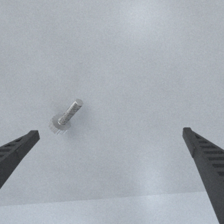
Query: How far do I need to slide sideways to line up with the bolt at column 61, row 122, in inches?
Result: Just about 2.0 in to the left.
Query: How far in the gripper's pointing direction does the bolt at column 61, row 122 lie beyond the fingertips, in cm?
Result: 3.4 cm from the fingertips.
